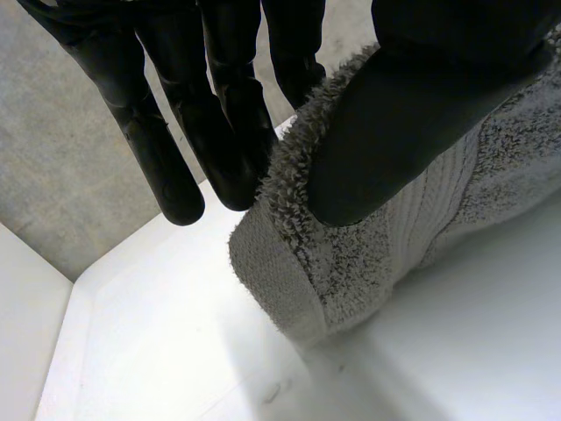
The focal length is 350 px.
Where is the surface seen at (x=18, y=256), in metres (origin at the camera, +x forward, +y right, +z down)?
(0.601, -0.463, 0.076)

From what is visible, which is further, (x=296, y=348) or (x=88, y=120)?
(x=88, y=120)

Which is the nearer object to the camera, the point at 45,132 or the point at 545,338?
the point at 545,338

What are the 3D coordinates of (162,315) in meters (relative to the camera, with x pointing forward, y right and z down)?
(0.407, -0.141, 0.121)

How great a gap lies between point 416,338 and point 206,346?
0.634 ft

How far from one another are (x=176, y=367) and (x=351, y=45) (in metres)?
0.775

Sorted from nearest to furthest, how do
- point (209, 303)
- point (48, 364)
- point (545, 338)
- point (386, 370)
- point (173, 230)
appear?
point (545, 338) → point (386, 370) → point (209, 303) → point (48, 364) → point (173, 230)

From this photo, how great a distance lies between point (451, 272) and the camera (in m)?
0.247

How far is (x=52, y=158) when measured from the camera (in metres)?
0.639

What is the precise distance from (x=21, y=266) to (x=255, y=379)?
21.04 inches

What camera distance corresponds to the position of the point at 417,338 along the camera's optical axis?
8.78 inches

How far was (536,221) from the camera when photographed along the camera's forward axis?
24.2cm

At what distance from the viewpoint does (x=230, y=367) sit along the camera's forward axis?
28.8cm

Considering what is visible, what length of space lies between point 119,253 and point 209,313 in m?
0.399

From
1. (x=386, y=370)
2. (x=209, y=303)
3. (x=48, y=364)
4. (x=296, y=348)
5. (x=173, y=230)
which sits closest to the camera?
(x=386, y=370)

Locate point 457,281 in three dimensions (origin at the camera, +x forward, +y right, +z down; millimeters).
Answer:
(239, 123, 48)

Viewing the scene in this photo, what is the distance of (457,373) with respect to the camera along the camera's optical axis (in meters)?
0.195

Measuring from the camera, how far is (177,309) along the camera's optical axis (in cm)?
40.0

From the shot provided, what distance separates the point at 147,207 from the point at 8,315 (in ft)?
1.033

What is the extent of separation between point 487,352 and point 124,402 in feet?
1.018

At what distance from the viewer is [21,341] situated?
461 mm

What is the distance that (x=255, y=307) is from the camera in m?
0.331

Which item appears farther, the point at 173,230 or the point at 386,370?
the point at 173,230
